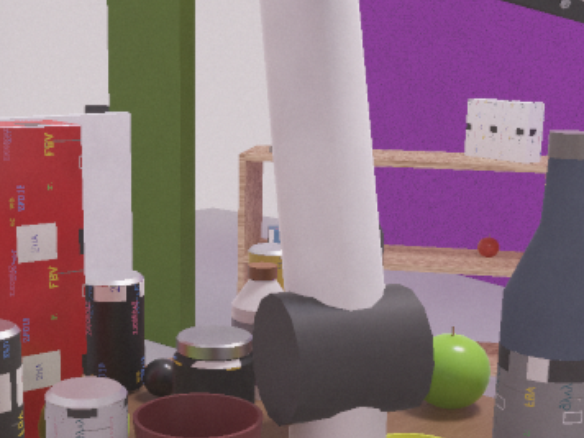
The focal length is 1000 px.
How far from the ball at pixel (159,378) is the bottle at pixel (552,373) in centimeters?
44.9 centimetres
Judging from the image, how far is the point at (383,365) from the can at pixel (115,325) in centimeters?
41.0 centimetres
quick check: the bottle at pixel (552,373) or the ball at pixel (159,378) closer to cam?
The bottle
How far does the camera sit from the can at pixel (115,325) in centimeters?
100.0 centimetres
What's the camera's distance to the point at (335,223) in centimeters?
67.9 centimetres
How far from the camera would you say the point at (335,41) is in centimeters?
69.5 centimetres
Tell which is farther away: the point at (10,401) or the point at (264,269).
The point at (264,269)
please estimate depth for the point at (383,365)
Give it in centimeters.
66.6 centimetres
